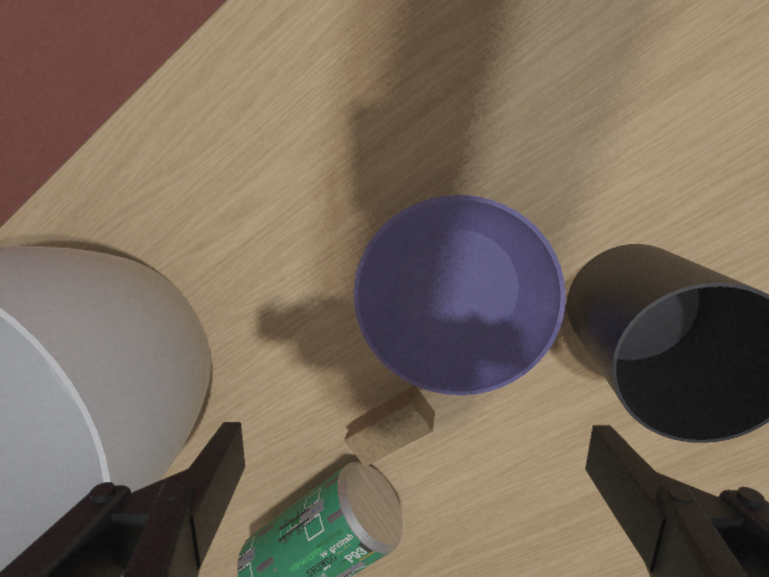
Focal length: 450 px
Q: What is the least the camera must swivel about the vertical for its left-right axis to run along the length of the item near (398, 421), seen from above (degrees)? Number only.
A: 36
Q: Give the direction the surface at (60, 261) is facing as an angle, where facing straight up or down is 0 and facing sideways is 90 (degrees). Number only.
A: 82
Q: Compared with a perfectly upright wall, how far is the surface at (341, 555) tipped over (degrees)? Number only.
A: 87
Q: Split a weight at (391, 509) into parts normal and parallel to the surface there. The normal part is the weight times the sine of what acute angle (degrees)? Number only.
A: 0
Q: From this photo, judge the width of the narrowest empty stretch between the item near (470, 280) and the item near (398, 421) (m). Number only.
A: 0.020
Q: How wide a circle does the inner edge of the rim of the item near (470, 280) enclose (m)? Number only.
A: 0.122
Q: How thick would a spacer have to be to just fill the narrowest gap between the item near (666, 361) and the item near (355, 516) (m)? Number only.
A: 0.183
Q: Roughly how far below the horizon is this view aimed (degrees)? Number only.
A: 72
